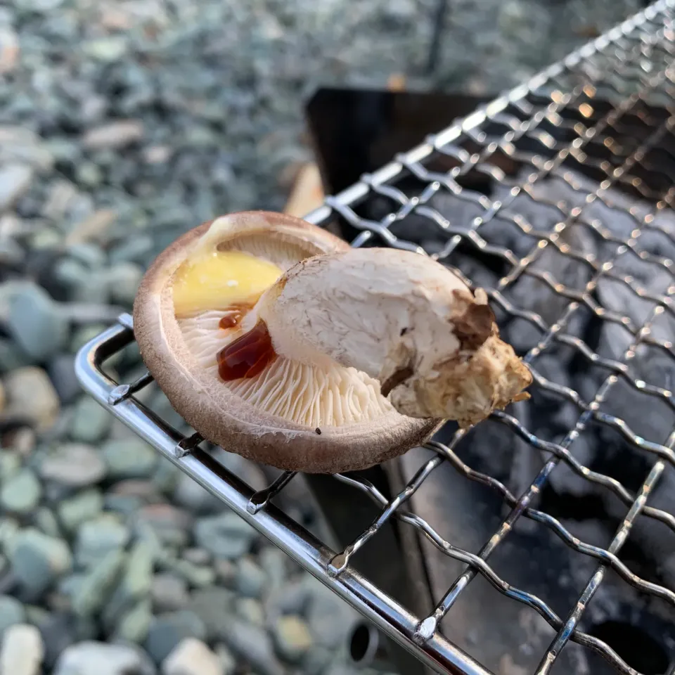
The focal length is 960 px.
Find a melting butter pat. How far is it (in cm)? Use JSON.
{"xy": [221, 280], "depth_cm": 19.2}
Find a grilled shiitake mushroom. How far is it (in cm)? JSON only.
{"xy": [316, 344], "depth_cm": 16.9}
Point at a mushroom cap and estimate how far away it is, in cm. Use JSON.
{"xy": [224, 401], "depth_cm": 17.0}
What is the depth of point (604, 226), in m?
0.259
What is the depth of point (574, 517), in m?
0.199
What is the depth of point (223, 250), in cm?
19.7
